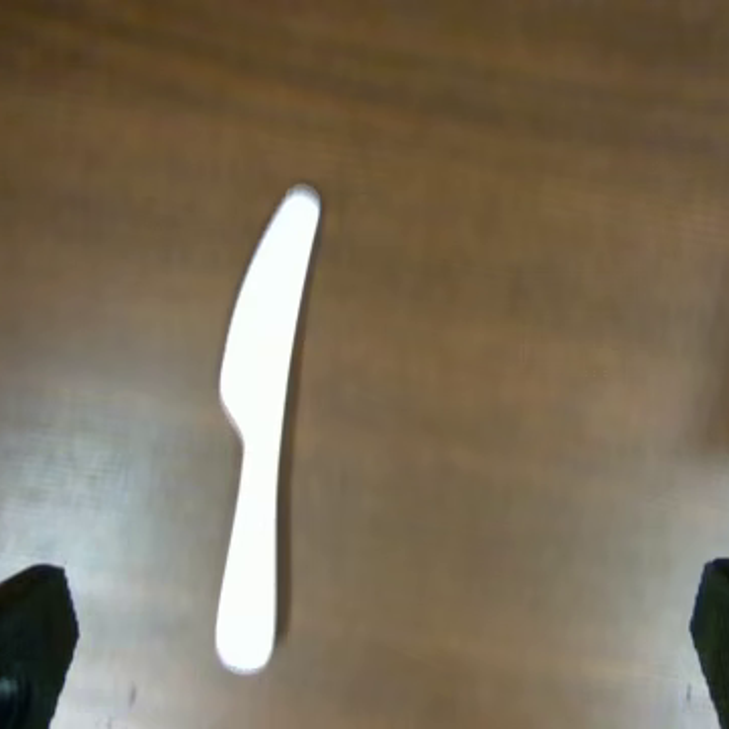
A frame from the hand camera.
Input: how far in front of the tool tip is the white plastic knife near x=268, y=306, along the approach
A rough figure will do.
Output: About 5in
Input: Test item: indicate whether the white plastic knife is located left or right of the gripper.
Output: Left
